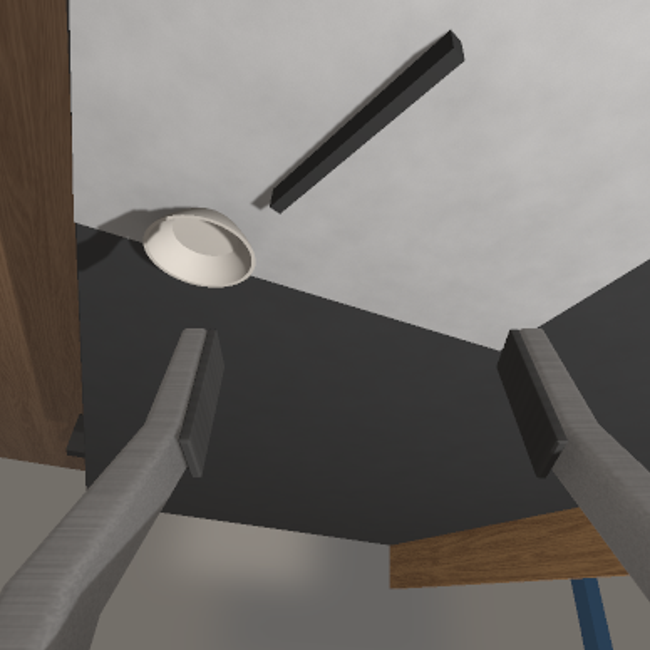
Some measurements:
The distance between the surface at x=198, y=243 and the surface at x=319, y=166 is 14.6 cm.
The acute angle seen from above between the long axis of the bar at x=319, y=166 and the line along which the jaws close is 48°.
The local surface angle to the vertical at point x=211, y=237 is 90°.
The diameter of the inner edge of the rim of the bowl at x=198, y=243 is 8.3 cm.
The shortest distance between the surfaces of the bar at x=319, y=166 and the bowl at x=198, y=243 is 3.3 cm.
